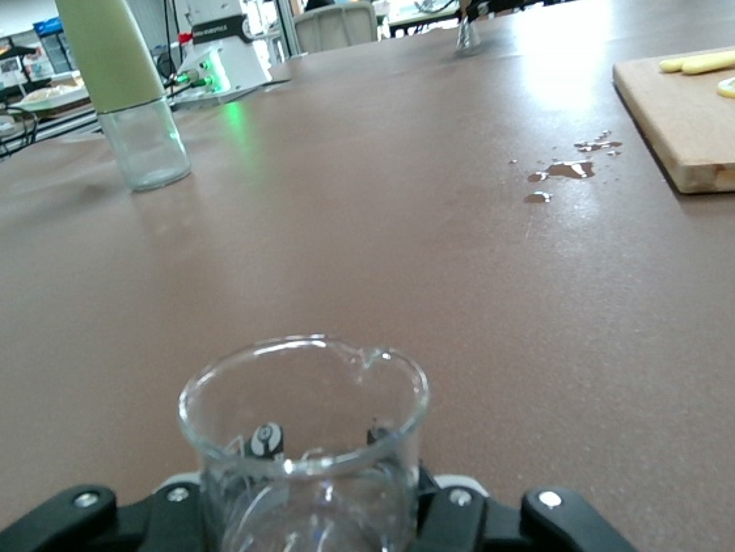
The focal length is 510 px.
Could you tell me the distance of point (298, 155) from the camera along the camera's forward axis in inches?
20.93

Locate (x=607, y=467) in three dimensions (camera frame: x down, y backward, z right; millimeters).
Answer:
(55, -146, 69)

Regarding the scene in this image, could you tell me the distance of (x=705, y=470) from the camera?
0.458ft

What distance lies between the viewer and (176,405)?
210mm

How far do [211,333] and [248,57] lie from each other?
0.918 meters

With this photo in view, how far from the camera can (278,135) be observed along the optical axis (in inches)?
25.13

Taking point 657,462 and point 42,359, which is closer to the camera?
point 657,462

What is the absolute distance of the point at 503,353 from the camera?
19.8cm

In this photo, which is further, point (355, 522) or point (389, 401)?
point (389, 401)

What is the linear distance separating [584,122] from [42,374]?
0.435 m

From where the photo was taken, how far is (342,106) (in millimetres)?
722

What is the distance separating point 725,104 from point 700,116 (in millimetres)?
31

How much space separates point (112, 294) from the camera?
32.0 cm

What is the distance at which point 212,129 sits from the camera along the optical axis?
2.530 ft

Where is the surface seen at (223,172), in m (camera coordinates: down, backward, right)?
(-0.110, -0.532, -0.152)

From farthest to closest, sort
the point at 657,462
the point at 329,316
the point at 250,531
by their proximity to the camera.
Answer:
the point at 329,316 > the point at 657,462 > the point at 250,531

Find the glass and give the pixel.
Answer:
(304, 455)
